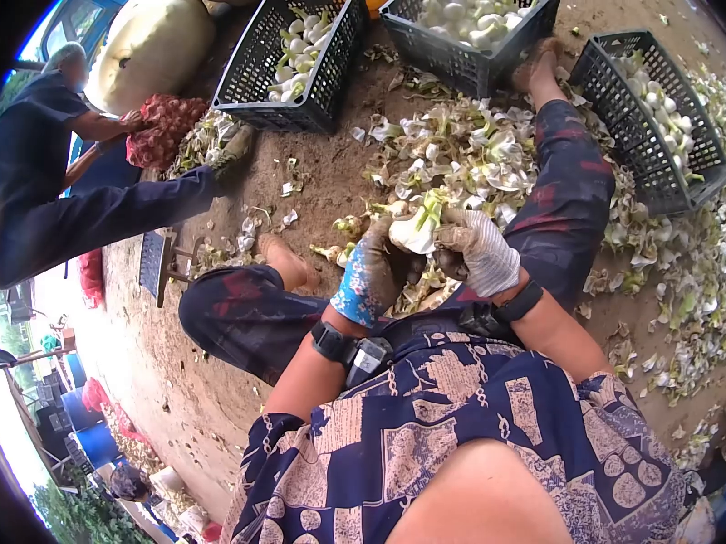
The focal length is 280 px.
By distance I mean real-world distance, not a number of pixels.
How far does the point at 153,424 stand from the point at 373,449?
2.170 meters

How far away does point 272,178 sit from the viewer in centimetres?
79.0

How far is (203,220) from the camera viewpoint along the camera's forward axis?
3.010ft

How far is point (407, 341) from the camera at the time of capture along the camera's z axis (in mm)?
322

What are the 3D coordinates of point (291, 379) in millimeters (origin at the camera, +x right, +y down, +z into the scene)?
(-89, 131, 316)

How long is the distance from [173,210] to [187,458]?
5.431 ft

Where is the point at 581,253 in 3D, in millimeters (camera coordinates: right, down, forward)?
(329, -29, 327)

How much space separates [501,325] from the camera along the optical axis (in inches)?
12.00

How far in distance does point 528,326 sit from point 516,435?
15.9 centimetres

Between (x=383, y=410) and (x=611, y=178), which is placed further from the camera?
(x=611, y=178)

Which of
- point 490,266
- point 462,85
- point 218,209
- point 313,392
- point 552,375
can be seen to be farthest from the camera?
point 218,209

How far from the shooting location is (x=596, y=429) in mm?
143

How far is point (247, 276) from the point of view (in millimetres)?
412

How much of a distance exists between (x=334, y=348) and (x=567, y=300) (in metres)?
0.376

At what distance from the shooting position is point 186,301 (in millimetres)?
347

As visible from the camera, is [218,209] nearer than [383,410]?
No

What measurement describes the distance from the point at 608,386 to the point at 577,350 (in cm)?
6.1

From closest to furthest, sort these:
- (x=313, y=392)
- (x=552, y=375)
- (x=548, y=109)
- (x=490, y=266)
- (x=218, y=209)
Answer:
(x=552, y=375) → (x=490, y=266) → (x=313, y=392) → (x=548, y=109) → (x=218, y=209)

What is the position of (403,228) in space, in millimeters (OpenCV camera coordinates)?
(46, -49, 309)

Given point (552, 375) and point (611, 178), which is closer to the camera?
point (552, 375)

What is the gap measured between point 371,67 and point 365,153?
28.7 centimetres

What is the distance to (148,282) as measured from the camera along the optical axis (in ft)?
2.735

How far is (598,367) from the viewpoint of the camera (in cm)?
23.1
